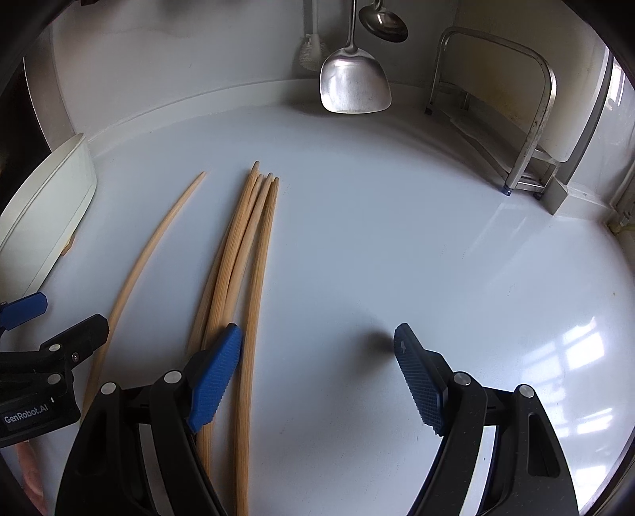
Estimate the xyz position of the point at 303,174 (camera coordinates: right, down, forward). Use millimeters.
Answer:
(-13, -81, 198)

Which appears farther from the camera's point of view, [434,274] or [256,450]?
[434,274]

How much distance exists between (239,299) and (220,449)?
3.31 inches

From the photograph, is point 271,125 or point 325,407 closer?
point 325,407

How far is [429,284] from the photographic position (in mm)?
139

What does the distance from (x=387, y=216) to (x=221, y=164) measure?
166 mm

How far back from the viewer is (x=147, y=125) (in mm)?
287

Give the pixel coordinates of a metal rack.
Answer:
[528, 118]

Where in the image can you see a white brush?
[313,47]

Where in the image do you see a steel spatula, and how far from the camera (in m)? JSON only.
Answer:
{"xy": [355, 79], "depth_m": 0.233}

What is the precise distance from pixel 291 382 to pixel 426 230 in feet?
0.445

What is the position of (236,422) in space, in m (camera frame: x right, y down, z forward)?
(-0.038, 0.072, 0.095)

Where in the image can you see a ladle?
(383, 20)

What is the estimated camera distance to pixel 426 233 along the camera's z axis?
162 millimetres

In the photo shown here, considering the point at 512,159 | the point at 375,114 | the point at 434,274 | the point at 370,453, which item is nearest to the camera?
the point at 370,453

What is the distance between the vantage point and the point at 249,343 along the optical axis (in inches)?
4.60

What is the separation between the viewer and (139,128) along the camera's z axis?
0.285 m

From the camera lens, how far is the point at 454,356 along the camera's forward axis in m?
0.114

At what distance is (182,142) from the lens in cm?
25.2

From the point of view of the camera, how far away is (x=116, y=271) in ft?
0.471

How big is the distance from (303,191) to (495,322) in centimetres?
17.0
